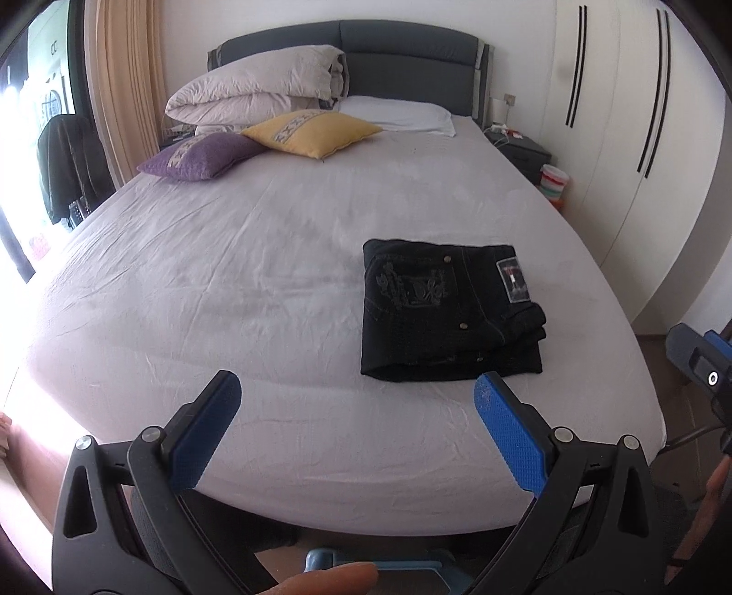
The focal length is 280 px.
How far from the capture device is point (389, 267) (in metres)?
0.405

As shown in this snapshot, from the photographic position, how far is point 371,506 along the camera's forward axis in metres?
0.238

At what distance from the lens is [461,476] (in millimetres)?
249

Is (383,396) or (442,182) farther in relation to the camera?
(442,182)

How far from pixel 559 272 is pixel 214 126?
1.686 m

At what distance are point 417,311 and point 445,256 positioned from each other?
12.9cm

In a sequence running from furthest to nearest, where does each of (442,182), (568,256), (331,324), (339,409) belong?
(442,182)
(568,256)
(331,324)
(339,409)

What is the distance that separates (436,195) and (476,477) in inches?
25.98

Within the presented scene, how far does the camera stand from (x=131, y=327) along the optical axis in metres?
0.379

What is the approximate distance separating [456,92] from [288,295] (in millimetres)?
1890

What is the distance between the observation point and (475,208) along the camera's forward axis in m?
0.663

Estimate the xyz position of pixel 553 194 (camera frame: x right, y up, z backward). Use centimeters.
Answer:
(129.0, 70.1, -144.4)

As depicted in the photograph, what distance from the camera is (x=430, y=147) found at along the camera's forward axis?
40.66 inches

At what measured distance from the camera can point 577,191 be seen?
132.8cm

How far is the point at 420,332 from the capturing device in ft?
1.110

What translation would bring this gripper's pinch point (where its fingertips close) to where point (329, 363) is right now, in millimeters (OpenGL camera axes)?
(-36, -44, -222)

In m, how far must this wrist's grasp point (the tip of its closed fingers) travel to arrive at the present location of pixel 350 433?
0.193

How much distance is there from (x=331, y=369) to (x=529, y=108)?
7.954 feet

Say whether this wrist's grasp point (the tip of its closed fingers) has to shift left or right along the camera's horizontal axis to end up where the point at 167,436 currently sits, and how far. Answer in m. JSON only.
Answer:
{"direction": "left", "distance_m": 0.059}

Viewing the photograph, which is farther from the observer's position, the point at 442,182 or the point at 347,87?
the point at 347,87

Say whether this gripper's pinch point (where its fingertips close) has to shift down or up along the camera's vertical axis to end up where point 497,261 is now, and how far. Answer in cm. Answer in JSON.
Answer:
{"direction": "up", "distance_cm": 9.9}

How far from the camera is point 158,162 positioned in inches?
29.60

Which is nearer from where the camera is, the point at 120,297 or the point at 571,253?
the point at 120,297

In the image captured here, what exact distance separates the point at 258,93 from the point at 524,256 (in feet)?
4.773

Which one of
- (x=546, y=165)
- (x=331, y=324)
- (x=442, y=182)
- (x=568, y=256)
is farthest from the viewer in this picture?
(x=546, y=165)

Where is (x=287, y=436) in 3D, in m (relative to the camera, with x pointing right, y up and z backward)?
(-0.077, -0.150, -0.282)

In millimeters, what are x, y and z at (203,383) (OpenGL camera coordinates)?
(-202, -108, -320)
